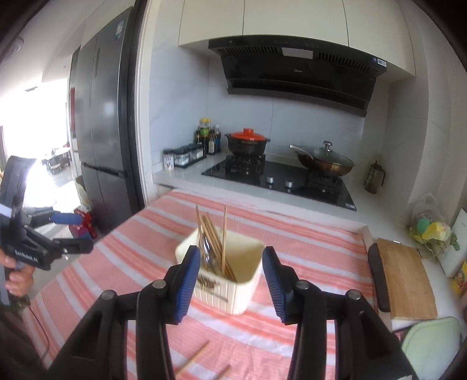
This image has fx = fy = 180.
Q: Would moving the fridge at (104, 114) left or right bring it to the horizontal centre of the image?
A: right
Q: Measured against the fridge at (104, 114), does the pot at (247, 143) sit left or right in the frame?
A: right
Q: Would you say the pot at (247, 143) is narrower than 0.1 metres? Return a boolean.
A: False
